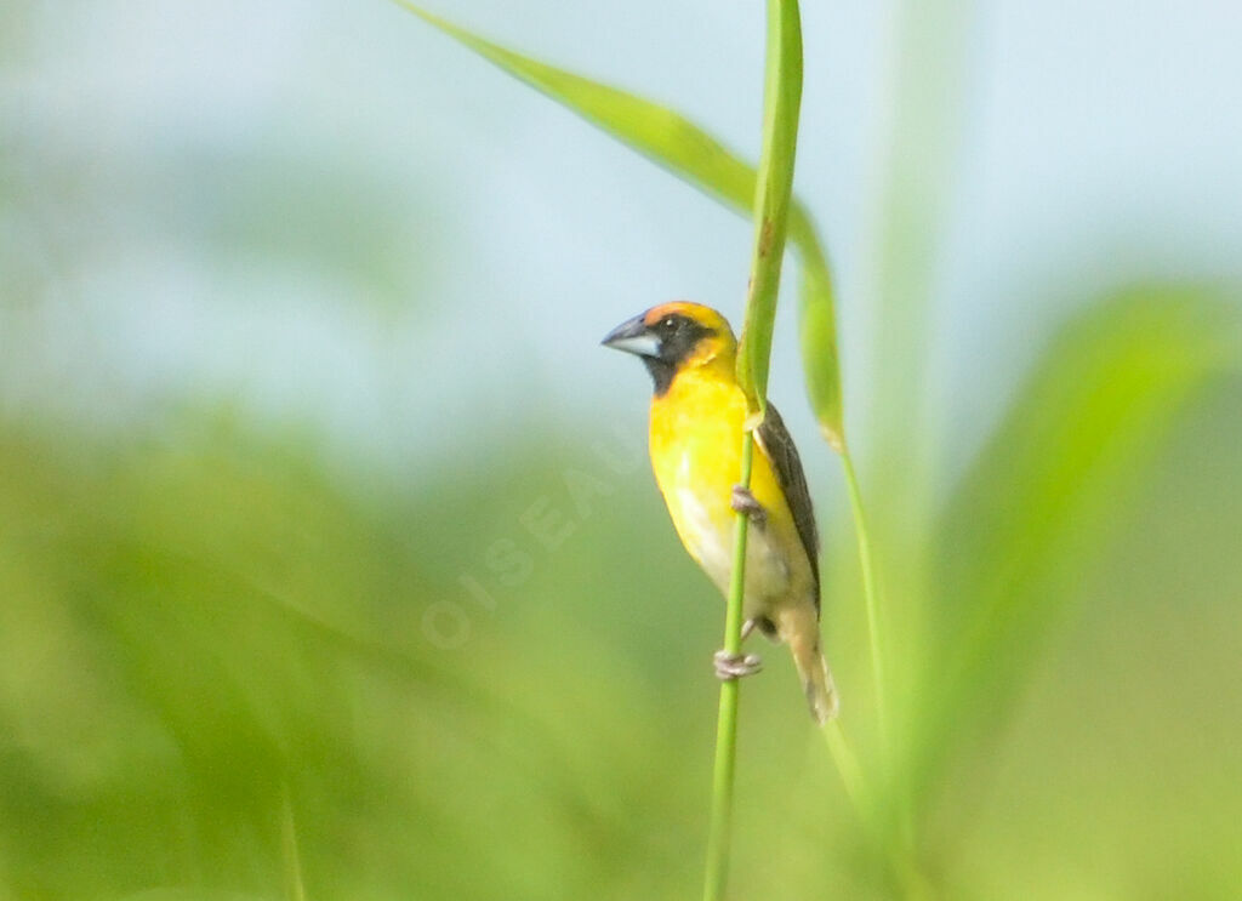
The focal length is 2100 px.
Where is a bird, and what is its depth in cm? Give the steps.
Pixel: (713, 486)
Edge pixels: (661, 304), (825, 722)
Apparent size = sqrt((825 - 661)^2 + (722 - 304)^2) = 449 px
True size: about 13.2 cm
Depth = focal length * true size / apparent size = 2100 * 13.2 / 449 = 61.7 cm
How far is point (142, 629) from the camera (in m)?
0.331
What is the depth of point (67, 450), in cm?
37.5
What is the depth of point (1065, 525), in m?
0.325
